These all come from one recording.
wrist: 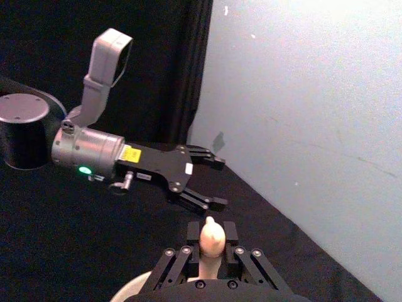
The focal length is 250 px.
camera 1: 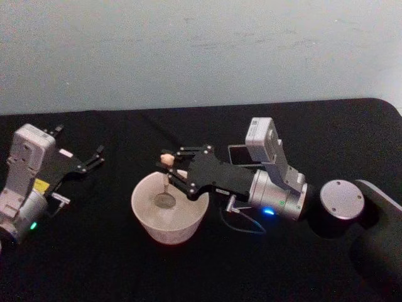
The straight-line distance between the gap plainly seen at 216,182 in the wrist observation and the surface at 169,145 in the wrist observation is 267 mm.
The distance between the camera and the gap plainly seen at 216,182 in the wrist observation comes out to 626 mm.
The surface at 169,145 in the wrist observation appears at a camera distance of 829 mm.
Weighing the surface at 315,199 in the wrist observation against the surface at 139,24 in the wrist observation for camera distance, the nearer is the surface at 315,199 in the wrist observation.
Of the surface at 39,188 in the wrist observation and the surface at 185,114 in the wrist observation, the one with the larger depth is the surface at 185,114 in the wrist observation.
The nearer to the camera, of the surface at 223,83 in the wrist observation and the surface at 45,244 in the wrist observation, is the surface at 45,244 in the wrist observation.
